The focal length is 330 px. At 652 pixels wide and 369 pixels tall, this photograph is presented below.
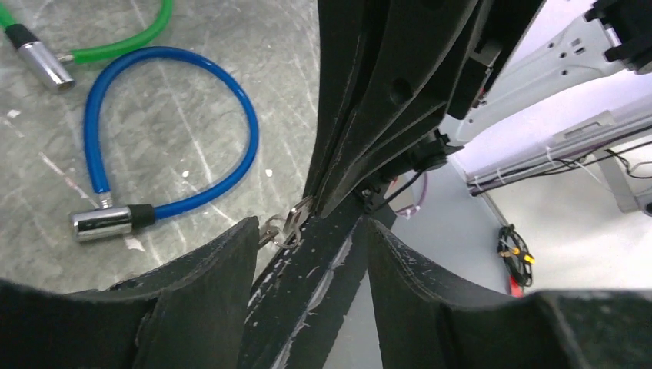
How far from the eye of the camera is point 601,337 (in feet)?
0.102

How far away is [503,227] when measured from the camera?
85.9cm

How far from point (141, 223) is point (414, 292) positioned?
10.97 inches

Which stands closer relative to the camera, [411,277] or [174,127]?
[411,277]

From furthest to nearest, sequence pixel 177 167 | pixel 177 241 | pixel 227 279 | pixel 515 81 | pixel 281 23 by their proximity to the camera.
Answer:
pixel 281 23 → pixel 515 81 → pixel 177 167 → pixel 177 241 → pixel 227 279

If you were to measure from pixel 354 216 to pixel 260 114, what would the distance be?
0.200 metres

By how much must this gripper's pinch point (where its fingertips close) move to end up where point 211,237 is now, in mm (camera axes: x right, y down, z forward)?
(-112, 36, 195)

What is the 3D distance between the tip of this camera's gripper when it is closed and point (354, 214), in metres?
0.355

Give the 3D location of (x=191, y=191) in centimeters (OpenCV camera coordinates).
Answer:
(-14.1, 0.5, 34.7)

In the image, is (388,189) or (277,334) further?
(388,189)

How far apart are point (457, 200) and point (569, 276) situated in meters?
0.665

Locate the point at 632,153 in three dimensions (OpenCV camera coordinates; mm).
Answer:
(622, -67, 664)

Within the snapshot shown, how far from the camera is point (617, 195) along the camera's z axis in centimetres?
69.1

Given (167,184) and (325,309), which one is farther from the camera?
(325,309)

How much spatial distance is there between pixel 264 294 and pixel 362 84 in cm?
29.6

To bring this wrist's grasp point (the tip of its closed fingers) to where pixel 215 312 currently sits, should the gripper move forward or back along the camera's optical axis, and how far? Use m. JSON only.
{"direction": "back", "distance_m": 0.057}

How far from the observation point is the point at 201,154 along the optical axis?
1.213ft

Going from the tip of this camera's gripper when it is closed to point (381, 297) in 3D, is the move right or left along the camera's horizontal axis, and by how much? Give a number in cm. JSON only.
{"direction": "right", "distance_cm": 2.5}

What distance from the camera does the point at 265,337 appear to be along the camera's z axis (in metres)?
0.345

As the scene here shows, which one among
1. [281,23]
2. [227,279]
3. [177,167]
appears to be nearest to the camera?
[227,279]

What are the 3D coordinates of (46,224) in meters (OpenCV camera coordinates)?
(-0.220, 0.030, 0.259)

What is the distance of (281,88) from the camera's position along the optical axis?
497 millimetres

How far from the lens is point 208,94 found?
404 millimetres

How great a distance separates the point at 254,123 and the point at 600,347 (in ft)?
1.385

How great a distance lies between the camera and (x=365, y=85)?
12.2 cm

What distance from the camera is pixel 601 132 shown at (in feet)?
2.156

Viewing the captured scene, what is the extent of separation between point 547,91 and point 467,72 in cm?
32.0
